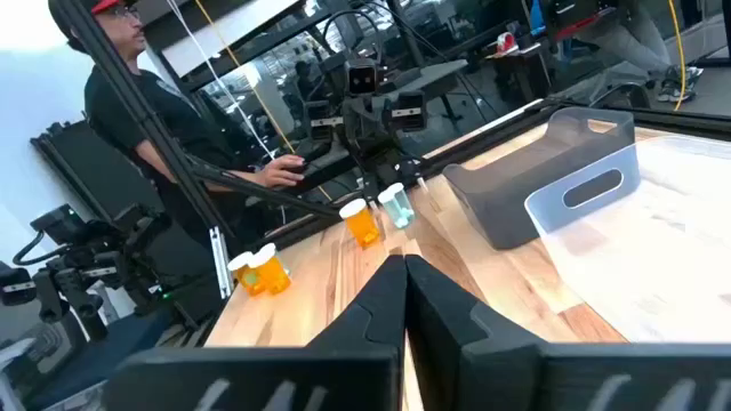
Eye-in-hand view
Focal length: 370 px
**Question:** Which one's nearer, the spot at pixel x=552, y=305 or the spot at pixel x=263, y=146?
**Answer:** The spot at pixel x=552, y=305 sits closer.

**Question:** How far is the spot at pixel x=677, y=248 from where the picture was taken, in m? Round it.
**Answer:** Approximately 0.3 meters.

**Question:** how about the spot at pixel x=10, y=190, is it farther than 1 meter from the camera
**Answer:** yes

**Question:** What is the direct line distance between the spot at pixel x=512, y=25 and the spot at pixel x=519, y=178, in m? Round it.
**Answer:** Around 2.6 meters, point to point.

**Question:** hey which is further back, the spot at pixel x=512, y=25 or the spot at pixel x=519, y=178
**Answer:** Probably the spot at pixel x=512, y=25.

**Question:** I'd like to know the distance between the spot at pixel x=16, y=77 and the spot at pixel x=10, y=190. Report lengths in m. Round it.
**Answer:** It's about 0.8 meters.

